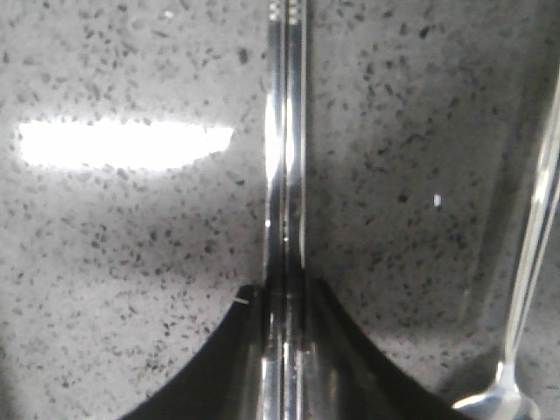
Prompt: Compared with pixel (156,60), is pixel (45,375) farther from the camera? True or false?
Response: true

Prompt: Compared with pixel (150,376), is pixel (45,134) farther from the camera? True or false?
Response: false

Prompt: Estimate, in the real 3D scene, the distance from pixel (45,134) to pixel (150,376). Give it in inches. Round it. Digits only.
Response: 3

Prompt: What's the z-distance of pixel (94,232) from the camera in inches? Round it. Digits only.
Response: 5

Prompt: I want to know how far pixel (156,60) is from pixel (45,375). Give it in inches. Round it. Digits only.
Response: 4

